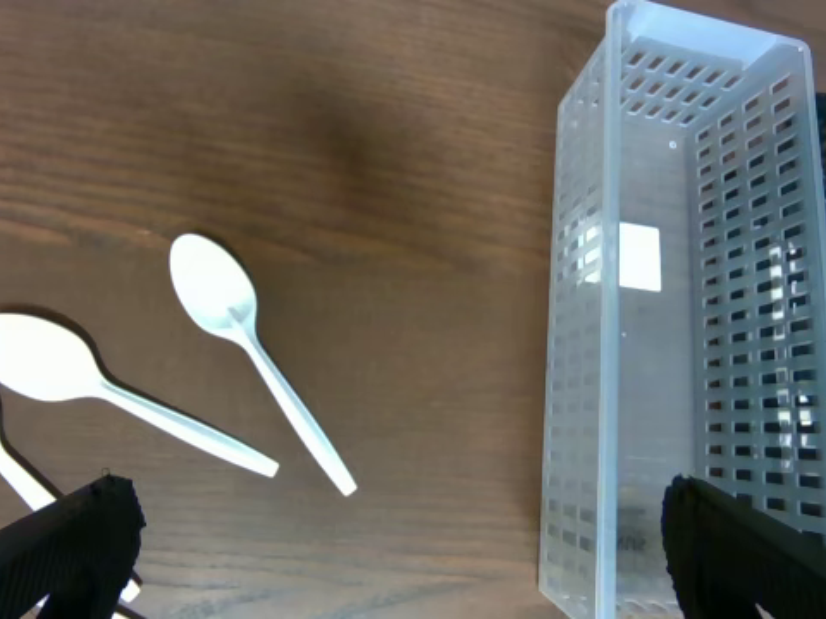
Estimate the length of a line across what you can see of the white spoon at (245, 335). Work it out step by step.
Real span ≈ 17.2 cm
Edges: (180, 238), (350, 493)
Span in the image = √((350 − 180)² + (493 − 238)²) = 306 px
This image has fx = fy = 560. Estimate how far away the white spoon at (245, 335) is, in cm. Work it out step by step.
Distance from the camera = focal length × real span / span in the image = 560 × 17.2 / 306 = 31.5 cm
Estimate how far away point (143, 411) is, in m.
0.296
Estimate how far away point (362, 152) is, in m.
0.356
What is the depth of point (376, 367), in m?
0.328
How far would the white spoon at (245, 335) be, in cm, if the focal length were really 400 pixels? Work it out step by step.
Distance from the camera = focal length × real span / span in the image = 400 × 17.2 / 306 = 22.5 cm
